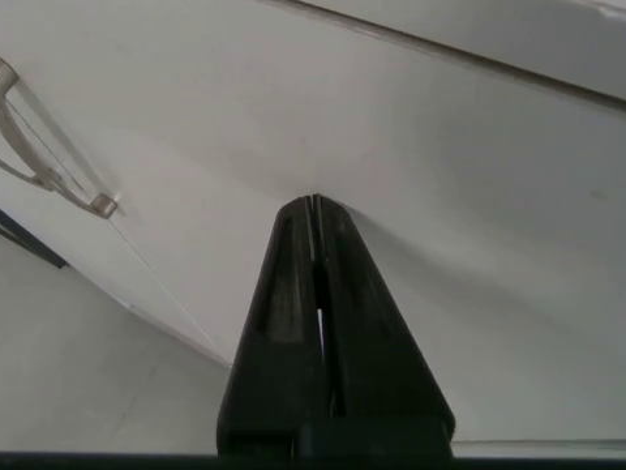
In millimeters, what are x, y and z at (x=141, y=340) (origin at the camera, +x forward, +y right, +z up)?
(921, -380, -232)

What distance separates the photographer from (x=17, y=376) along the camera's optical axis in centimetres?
88.2

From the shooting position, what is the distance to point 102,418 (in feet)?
2.84

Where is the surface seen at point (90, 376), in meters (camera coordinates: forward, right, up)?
(0.893, -0.482, -0.307)

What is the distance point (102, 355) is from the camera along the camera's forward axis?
0.91 m

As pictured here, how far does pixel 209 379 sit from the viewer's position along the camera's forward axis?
2.907ft

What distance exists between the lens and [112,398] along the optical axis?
2.883 ft

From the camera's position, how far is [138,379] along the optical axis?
0.89 meters

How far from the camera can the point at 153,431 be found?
2.813ft

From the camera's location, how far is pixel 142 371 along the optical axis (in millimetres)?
898

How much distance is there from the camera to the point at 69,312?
0.92 m

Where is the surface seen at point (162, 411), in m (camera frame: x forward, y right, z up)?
(0.871, -0.314, -0.368)
